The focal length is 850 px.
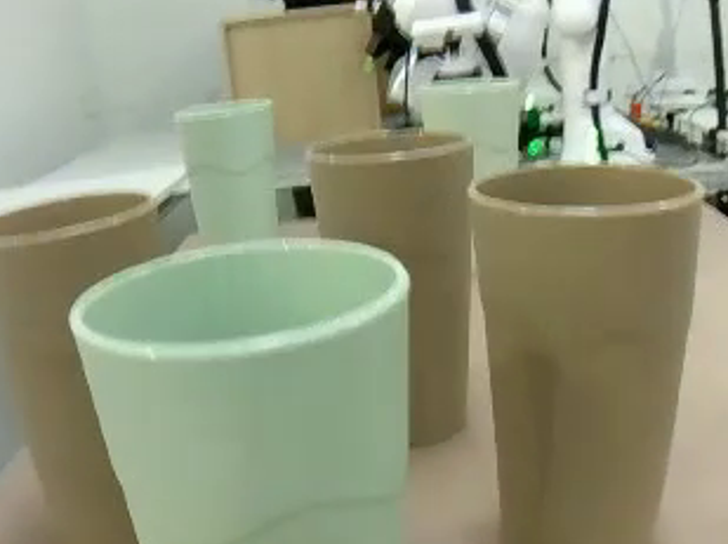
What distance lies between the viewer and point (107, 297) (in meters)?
0.229

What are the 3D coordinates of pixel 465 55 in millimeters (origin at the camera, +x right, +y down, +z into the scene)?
(117, -242, 937)

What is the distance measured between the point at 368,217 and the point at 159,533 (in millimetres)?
240

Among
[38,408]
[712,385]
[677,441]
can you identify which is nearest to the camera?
[38,408]

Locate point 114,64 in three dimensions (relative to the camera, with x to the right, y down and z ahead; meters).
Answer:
(-1.015, -0.878, 3.391)

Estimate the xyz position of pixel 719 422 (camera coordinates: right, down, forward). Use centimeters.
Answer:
(20.4, 8.0, 45.4)

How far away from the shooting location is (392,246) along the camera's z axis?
0.421 metres

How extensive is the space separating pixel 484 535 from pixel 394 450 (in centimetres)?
18.2

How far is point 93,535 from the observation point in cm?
36.1

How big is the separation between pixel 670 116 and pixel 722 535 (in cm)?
223.5

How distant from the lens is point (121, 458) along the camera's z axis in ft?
0.647

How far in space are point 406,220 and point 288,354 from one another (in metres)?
0.244

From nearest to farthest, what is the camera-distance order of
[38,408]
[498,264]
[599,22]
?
[498,264] → [38,408] → [599,22]

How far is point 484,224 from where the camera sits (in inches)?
11.60

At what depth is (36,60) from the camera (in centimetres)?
276.4

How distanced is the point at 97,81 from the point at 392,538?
349.9 cm

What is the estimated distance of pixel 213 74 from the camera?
3.485 metres

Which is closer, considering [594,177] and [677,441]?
[594,177]

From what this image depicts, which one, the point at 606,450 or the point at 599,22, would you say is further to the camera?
the point at 599,22

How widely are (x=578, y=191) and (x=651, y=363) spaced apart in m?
0.088

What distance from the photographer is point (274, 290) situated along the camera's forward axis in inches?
10.18

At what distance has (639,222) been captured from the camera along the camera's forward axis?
10.66 inches

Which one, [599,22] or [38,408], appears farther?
[599,22]
